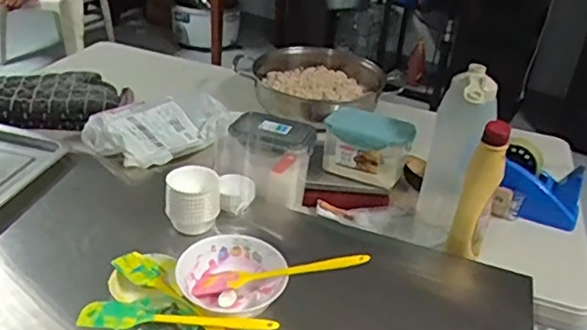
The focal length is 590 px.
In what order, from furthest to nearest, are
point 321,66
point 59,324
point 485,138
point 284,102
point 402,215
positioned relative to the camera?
point 321,66 → point 284,102 → point 402,215 → point 485,138 → point 59,324

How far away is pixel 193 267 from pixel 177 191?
12.0 cm

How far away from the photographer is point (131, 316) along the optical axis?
63.1 cm

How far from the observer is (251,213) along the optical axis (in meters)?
0.929

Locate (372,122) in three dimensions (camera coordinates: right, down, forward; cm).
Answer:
(12.9, -7.0, 96.3)

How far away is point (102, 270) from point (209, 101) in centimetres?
47.4

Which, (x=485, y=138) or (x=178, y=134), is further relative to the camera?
(x=178, y=134)

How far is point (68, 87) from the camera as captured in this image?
117.0cm

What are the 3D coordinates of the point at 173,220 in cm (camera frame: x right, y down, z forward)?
(-16.6, 7.8, 81.5)

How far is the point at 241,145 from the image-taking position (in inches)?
34.34

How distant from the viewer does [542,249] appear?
102.0 cm

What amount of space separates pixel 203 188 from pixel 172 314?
0.221 meters

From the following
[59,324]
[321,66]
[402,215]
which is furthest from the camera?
[321,66]

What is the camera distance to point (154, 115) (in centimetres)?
106.3

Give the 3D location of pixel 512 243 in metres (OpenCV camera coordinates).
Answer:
(0.381, 0.137, 1.026)

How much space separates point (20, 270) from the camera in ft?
2.401

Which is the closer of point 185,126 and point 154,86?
point 185,126

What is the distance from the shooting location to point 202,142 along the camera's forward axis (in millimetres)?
1057

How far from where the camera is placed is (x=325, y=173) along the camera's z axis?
1010 mm

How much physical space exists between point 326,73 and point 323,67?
0.025 metres

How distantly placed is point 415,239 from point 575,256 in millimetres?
291

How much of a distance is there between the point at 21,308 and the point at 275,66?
941 millimetres

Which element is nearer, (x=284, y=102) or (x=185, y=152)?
(x=185, y=152)
